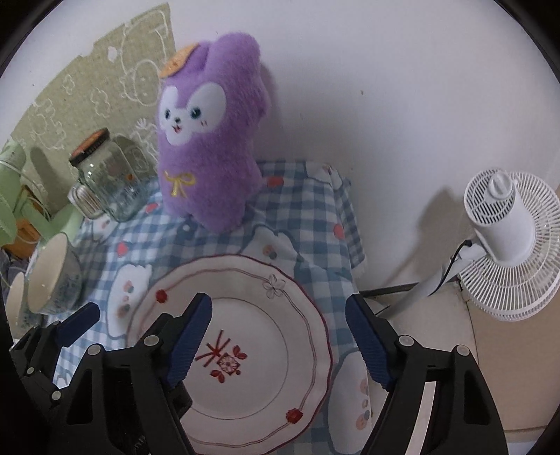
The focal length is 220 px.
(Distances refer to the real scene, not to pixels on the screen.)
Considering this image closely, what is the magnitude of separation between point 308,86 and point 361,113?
8.4cm

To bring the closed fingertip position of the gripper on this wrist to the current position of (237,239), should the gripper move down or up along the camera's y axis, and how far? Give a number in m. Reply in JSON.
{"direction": "up", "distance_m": 0.038}

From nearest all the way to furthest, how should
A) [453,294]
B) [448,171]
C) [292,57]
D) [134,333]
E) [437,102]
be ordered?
[134,333] < [292,57] < [437,102] < [448,171] < [453,294]

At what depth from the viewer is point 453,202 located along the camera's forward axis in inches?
15.20

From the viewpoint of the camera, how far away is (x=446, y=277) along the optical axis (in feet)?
1.05

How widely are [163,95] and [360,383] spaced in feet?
1.09

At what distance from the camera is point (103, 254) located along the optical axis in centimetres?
24.7

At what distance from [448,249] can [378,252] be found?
0.985 ft

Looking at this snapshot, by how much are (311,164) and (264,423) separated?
0.32m

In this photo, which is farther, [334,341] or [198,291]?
[198,291]

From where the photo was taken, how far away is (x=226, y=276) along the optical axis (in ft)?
0.62

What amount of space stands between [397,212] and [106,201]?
21.45 inches

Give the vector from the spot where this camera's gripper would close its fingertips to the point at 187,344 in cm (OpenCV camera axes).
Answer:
(-4.0, 0.8, -5.2)

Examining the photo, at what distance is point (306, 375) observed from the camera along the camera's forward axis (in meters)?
0.14

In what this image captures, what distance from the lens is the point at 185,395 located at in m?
0.07

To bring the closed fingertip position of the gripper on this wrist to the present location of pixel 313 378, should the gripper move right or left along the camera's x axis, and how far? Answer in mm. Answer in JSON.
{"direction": "right", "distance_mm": 24}

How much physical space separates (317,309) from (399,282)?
2.555 ft

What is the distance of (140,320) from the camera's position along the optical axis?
159 millimetres

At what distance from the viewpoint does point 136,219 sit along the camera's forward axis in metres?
0.28

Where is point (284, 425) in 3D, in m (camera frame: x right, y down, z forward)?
(0.004, 0.132, 0.112)

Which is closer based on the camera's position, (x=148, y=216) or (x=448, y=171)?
(x=148, y=216)

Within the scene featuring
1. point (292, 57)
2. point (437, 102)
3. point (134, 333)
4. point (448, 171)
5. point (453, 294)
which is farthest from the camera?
point (453, 294)

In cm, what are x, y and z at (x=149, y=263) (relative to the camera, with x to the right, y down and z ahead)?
(-15.8, 2.9, 23.0)

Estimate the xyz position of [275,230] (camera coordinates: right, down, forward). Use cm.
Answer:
(-0.3, -1.1, 24.1)

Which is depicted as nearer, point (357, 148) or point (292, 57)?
point (292, 57)

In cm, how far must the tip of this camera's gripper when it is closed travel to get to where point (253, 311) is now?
6.6

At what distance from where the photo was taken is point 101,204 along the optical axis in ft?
0.78
